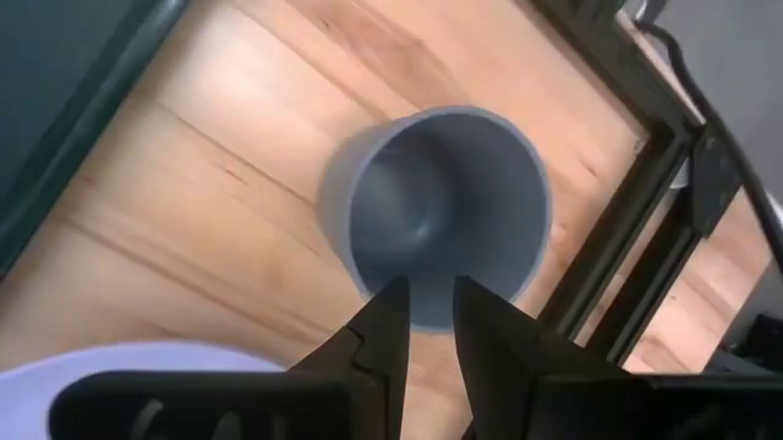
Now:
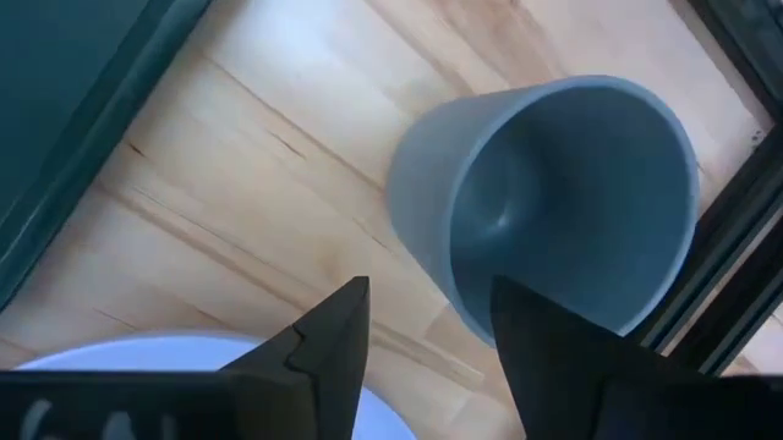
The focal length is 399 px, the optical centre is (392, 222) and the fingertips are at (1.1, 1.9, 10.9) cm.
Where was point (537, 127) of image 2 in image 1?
[443, 147]
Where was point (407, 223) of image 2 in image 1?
[331, 231]
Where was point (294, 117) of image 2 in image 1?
[234, 149]
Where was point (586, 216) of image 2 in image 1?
[485, 217]
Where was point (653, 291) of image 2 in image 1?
[524, 277]
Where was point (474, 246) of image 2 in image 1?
[399, 251]
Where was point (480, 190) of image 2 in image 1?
[401, 202]
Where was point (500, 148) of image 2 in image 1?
[416, 165]
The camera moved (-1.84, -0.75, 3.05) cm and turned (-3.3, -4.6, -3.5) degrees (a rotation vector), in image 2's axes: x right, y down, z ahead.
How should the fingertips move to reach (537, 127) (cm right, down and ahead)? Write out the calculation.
In image 1: (443, 147)
Lens distortion: small
With the camera's turn undone = (443, 147) rotated by (3.3, 4.6, 3.5) degrees = (482, 126)
Disparity in x = 482 - 537 = -55 px
Pixels from centre = 482 - 392 = 90 px
Depth = (focal length × move right - pixels from centre × move ahead) / disparity = (399 × (-1.84) - 90 × 3.05) / (-55) = (-734.16 - 274.5) / (-55) = -1008.66 / (-55) = 18.3 cm
Right of the camera = (x - centre x) × depth / focal length = (537 - 392) × 18.3 / 399 = 6.7 cm
Down from the camera = (y - centre y) × depth / focal length = (127 - 222) × 18.3 / 399 = -4.4 cm
Offset = (right, down, depth) - fingertips = (6.7, -4.4, 18.3) - (1.1, 1.9, 10.9) = (5.6, -6.3, 7.4) cm
Between the fingers? no
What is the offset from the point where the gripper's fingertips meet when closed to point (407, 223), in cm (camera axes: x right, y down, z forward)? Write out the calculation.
In image 1: (331, 231)
Lens distortion: small
With the camera's turn undone = (331, 231) rotated by (3.3, 4.6, 3.5) degrees = (364, 205)
Disparity in x = 364 - 407 = -43 px
Pixels from centre = 364 - 392 = -28 px
Depth = (focal length × move right - pixels from centre × move ahead) / disparity = (399 × (-1.84) - (-28) × 3.05) / (-43) = (-734.16 - (-85.4)) / (-43) = -648.76 / (-43) = 15.1 cm
Right of the camera = (x - centre x) × depth / focal length = (407 - 392) × 15.1 / 399 = 0.6 cm
Down from the camera = (y - centre y) × depth / focal length = (223 - 222) × 15.1 / 399 = 0.0 cm
Offset = (right, down, depth) - fingertips = (0.6, 0.0, 15.1) - (1.1, 1.9, 10.9) = (-0.5, -1.9, 4.2) cm
Between the fingers? no
